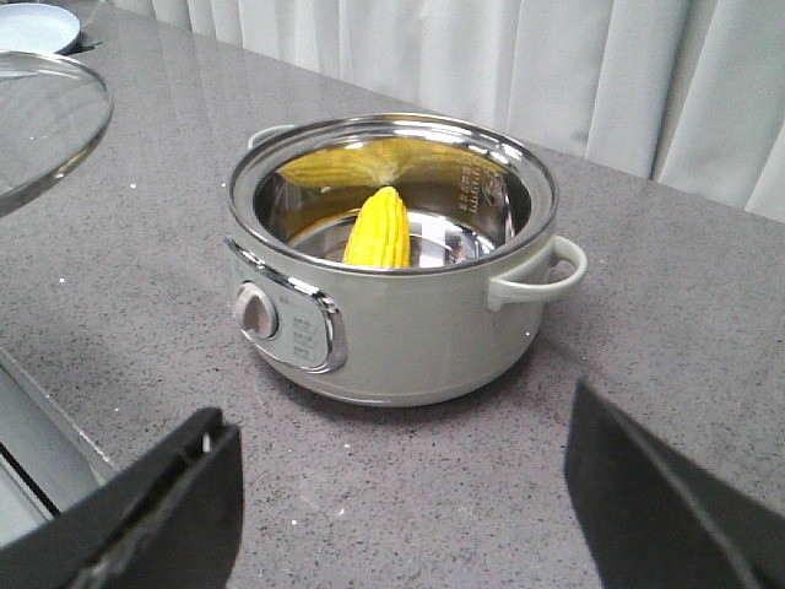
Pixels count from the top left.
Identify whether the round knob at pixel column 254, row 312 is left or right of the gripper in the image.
Left, judging by the image.
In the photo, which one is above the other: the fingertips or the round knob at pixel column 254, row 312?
The round knob at pixel column 254, row 312 appears above the fingertips in the photo.
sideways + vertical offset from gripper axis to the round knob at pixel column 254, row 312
To center the round knob at pixel column 254, row 312 on the tool axis, the gripper moves 9.2 cm to the left and 8.6 cm down.
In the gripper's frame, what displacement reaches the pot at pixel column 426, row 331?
In the gripper frame, the offset from the fingertips to the pot at pixel column 426, row 331 is 1.8 cm to the right, 8.9 cm down and 23.9 cm forward.
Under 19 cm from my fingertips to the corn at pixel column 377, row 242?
No.
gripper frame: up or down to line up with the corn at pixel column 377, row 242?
To aim directly at the corn at pixel column 377, row 242, the end effector must shift, in its own frame, down.
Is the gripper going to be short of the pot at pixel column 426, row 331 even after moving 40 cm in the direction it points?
No.
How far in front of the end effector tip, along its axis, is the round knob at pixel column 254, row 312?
That'd be 26.1 cm.
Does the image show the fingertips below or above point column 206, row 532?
The fingertips appear above point column 206, row 532 in the image.
